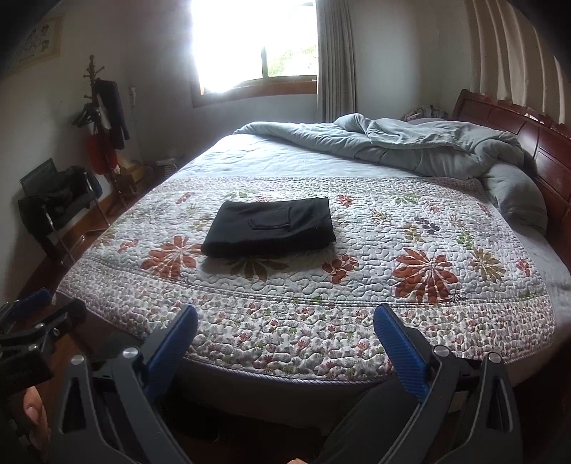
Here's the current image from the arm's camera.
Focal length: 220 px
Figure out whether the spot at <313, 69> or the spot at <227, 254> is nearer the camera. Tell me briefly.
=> That would be the spot at <227, 254>.
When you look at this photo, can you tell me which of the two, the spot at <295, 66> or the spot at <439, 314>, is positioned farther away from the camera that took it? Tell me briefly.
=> The spot at <295, 66>, by depth.
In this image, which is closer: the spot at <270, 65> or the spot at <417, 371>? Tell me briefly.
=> The spot at <417, 371>, it seems.
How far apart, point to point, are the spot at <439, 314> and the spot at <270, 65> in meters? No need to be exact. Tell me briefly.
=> It comes to 2.5 metres.
